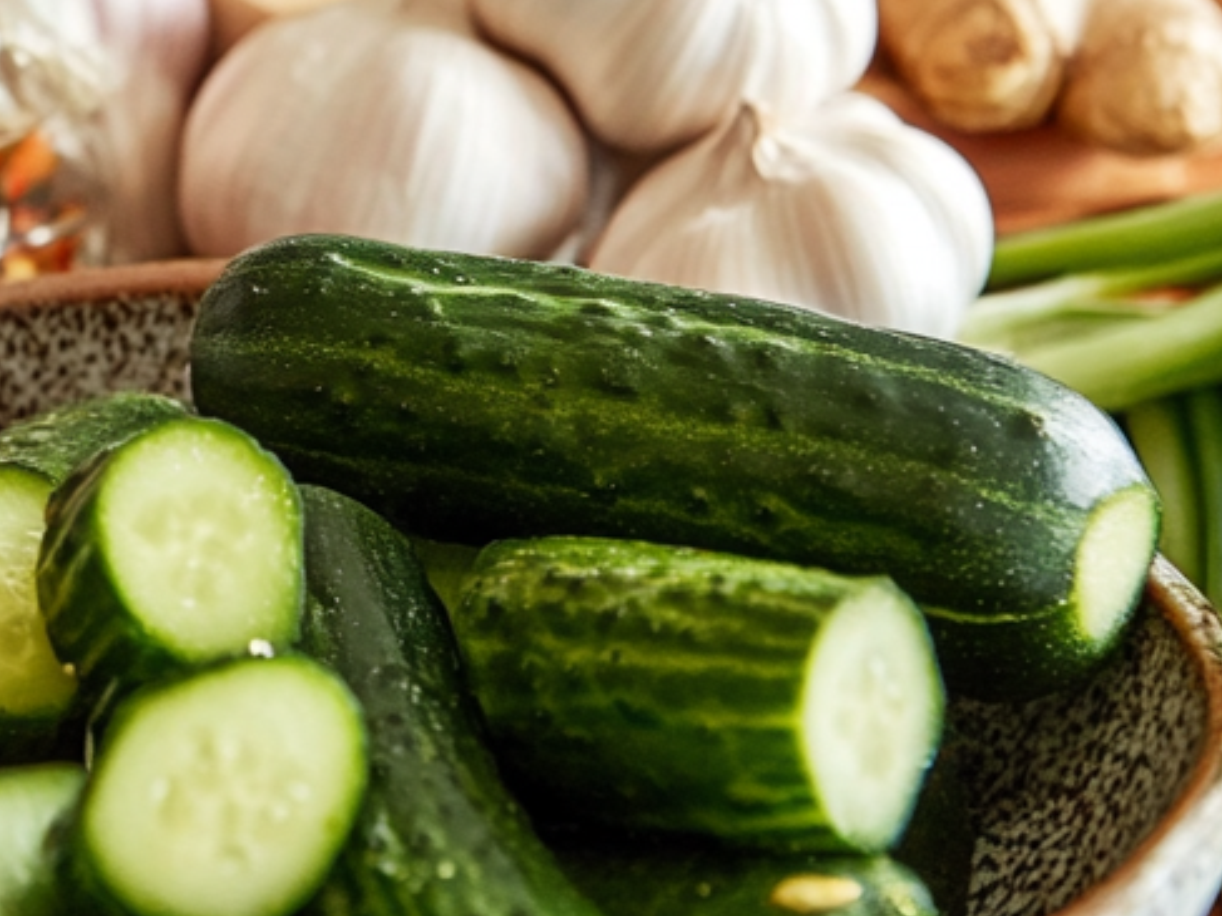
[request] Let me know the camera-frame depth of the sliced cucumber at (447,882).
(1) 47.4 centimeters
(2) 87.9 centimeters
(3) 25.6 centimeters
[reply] (1)
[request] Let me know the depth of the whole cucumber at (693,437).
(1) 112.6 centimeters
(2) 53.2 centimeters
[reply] (2)
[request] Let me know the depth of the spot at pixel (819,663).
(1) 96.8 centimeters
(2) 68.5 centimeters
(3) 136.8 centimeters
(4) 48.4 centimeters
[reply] (4)
